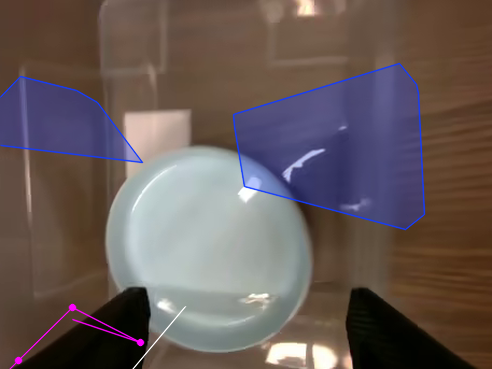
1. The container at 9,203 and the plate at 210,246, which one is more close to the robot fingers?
the plate
